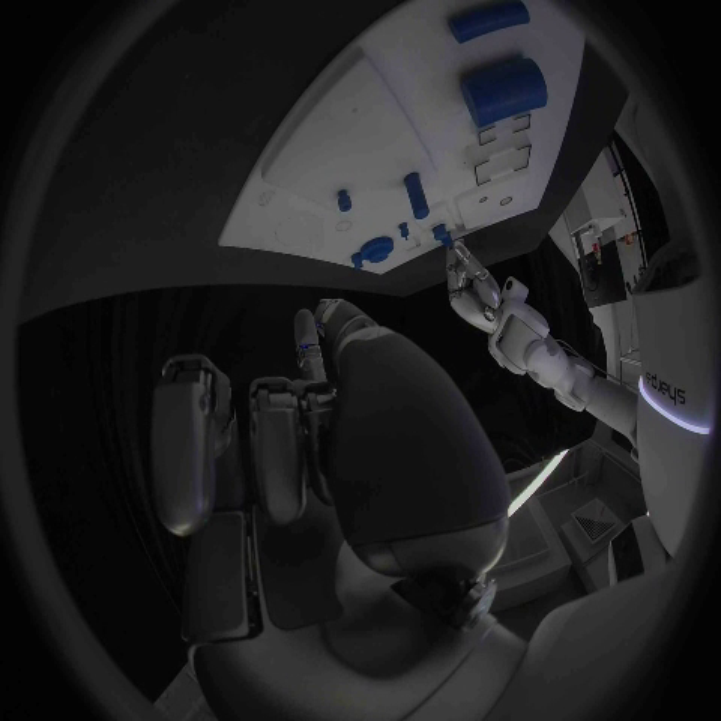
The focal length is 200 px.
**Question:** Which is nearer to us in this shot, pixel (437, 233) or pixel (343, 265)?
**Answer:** pixel (437, 233)

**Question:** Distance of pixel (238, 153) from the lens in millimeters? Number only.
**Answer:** 112

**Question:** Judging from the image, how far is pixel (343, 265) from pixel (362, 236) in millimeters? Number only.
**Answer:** 112

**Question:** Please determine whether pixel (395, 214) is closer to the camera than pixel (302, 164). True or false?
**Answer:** false

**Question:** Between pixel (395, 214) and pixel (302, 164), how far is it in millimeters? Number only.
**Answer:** 156

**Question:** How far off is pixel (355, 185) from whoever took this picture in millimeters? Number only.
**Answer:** 167

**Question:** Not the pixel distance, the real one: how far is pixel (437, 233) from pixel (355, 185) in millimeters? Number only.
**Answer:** 190

